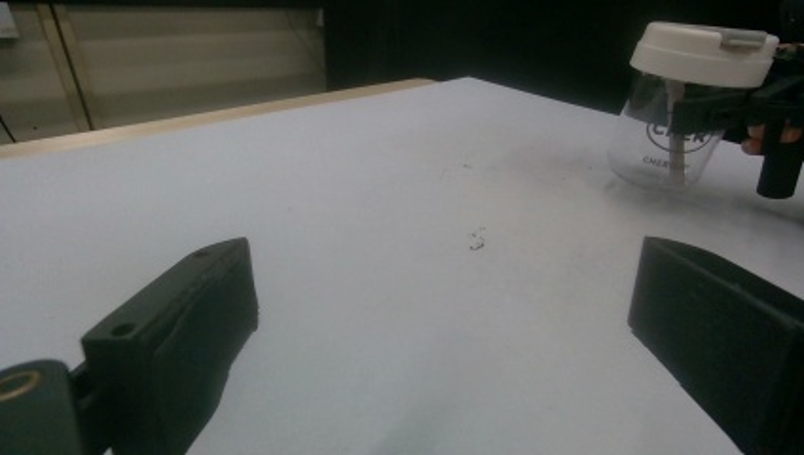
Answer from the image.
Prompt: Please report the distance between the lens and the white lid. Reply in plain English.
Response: The distance between the lens and the white lid is 10.4 inches.

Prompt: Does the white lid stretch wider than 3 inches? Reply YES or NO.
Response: NO.

